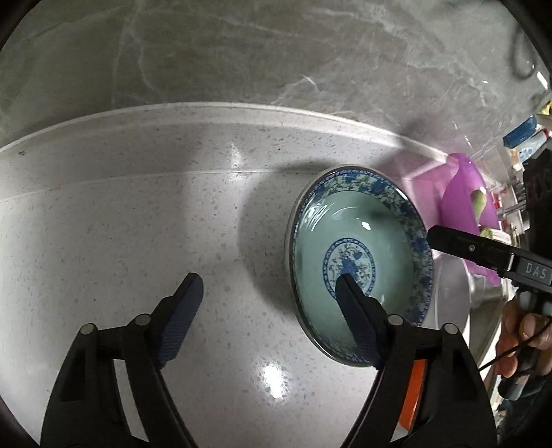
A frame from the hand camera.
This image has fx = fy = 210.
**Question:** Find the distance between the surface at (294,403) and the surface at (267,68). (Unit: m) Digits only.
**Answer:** 0.24

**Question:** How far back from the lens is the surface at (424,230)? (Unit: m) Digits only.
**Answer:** 0.18

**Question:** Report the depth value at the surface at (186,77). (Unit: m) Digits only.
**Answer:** 0.08

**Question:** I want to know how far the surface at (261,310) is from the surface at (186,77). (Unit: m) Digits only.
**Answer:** 0.16

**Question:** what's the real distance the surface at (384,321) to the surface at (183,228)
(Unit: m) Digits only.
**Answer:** 0.14

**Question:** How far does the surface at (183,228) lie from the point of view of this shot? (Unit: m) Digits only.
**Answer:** 0.15

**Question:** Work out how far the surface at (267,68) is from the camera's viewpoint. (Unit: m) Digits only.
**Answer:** 0.09

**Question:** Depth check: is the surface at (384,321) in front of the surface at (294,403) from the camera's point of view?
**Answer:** yes

